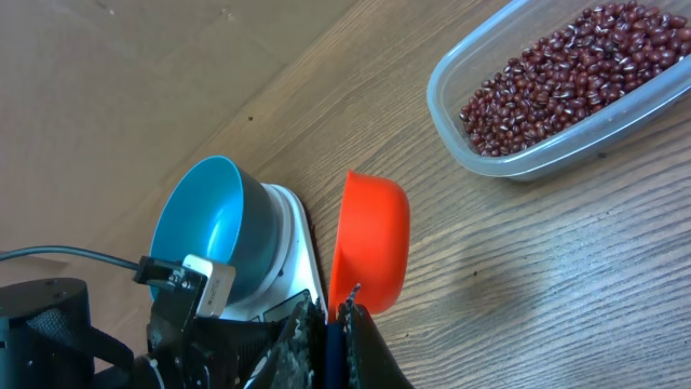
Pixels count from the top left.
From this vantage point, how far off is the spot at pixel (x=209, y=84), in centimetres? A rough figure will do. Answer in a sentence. The estimated depth of the spot at pixel (x=209, y=84) from the camera is 56 centimetres.
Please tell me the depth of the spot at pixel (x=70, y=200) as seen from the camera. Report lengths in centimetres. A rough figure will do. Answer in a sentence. The camera sees the spot at pixel (x=70, y=200) at a depth of 71 centimetres.
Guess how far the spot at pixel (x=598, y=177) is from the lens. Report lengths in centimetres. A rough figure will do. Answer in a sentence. The spot at pixel (x=598, y=177) appears at a camera distance of 24 centimetres.
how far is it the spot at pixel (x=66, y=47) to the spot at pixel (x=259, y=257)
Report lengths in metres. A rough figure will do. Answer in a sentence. The Euclidean distance from the spot at pixel (x=66, y=47) to the spot at pixel (x=259, y=257) measures 0.41 metres.
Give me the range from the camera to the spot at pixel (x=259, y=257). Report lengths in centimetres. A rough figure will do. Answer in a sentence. The spot at pixel (x=259, y=257) lies at roughly 34 centimetres from the camera.
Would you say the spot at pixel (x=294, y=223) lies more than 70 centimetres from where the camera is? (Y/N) N
